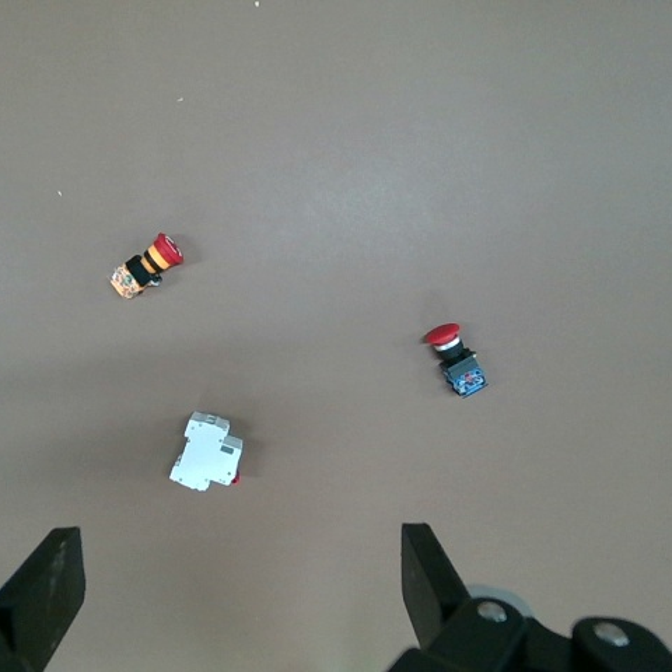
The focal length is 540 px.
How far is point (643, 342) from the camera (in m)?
0.617
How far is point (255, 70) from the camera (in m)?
0.578
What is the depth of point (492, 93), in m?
0.580
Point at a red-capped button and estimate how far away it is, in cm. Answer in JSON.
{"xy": [444, 335], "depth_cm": 58.6}
